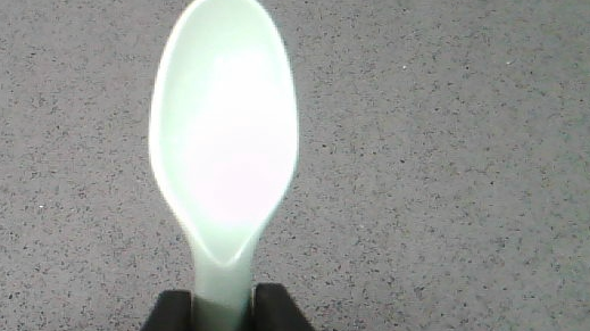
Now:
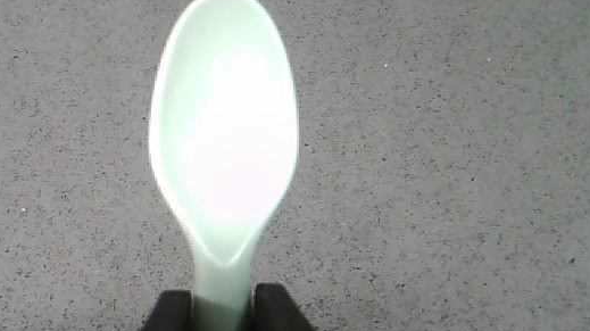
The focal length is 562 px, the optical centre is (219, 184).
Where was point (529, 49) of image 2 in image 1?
[548, 53]
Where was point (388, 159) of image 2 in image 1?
[406, 162]
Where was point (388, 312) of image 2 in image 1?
[406, 315]
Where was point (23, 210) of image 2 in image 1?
[41, 207]
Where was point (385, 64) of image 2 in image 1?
[404, 66]
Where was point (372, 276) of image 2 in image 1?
[390, 279]
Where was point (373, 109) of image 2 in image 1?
[392, 111]
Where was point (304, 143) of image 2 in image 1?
[321, 144]
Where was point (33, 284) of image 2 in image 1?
[51, 281]
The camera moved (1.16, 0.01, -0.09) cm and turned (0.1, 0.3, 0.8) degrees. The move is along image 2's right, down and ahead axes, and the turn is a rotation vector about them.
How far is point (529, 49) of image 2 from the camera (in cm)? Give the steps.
Match in image 1: (548, 53)
Lens distortion: small
Without the rotation = (548, 53) rotated by (-0.1, -0.3, -0.8) degrees = (542, 50)
Parallax in x = 542 - 529 = 13 px
Pixels from centre = 542 - 219 = 323 px
Depth = (focal length × move right - pixels from centre × move ahead) / parallax = (562 × 1.16 - 323 × (-0.09)) / 13 = (651.92 - (-29.07)) / 13 = 680.99 / 13 = 52.4 cm
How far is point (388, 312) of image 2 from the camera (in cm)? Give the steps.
Match in image 1: (406, 315)
Lens distortion: small
Without the rotation = (406, 315) rotated by (-0.1, -0.3, -0.8) degrees = (405, 313)
Parallax in x = 405 - 388 = 17 px
Pixels from centre = 405 - 219 = 186 px
Depth = (focal length × move right - pixels from centre × move ahead) / parallax = (562 × 1.16 - 186 × (-0.09)) / 17 = (651.92 - (-16.74)) / 17 = 668.66 / 17 = 39.3 cm
